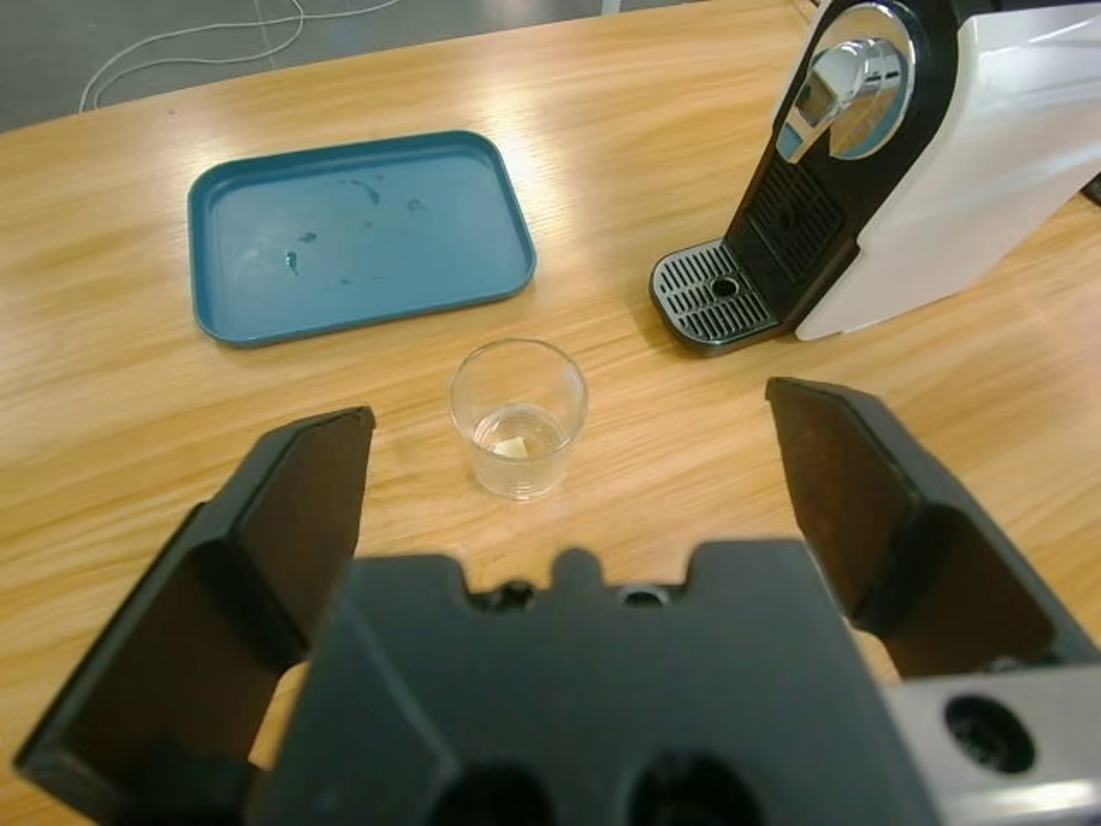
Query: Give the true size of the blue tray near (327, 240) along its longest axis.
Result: 24.3 centimetres
